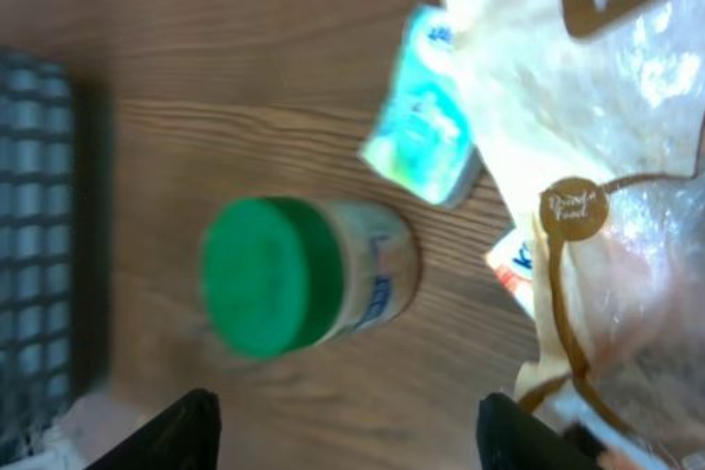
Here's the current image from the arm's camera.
If the photo is revealed on screen with an upward wipe, which of the jar or the teal packet seen at (416, 152) shows up first?
the jar
Approaching the jar to sweep it over to the teal packet seen at (416, 152): come at it from the left or right, in camera terms?
left
If a waterline drawn on the image rose steadily from its bottom edge, which of the jar or the teal packet seen at (416, 152) would it reach first?
the jar
Would shifting the jar a little to the right in the picture bring it closer to the teal packet seen at (416, 152) there?
yes
